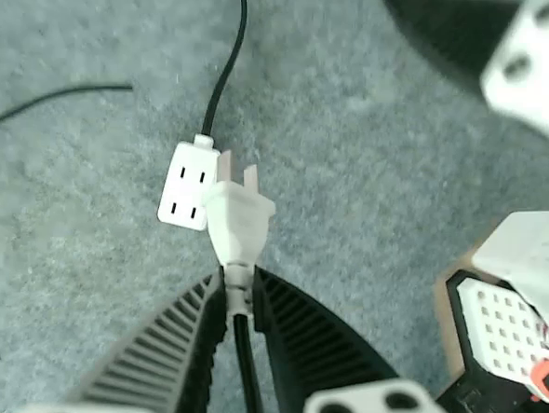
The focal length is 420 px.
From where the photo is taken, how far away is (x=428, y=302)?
27.5 cm

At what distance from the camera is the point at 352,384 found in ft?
0.255

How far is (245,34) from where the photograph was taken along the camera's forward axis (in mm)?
272

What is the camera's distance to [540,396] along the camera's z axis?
26.4 centimetres

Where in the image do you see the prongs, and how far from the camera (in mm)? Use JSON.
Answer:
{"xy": [251, 179], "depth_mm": 164}

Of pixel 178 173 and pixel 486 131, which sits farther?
pixel 486 131

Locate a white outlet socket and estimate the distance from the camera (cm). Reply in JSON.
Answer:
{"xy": [188, 183], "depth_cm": 25.2}

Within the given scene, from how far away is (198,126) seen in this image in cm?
27.0

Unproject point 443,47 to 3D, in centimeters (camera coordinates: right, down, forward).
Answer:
(4.3, -4.1, 10.8)

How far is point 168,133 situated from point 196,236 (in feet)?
0.223

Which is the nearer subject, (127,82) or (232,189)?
(232,189)

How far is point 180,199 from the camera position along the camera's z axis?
0.824ft

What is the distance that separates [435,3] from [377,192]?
0.168 meters

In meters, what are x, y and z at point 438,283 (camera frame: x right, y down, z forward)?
(0.107, 0.050, 0.275)

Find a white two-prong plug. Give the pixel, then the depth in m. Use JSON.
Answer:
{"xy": [238, 221], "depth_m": 0.140}

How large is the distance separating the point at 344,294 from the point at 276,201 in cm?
7.4

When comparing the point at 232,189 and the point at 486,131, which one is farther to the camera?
the point at 486,131

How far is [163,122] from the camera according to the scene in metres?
0.269

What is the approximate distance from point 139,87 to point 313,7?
0.405 ft

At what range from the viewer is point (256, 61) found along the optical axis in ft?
0.893
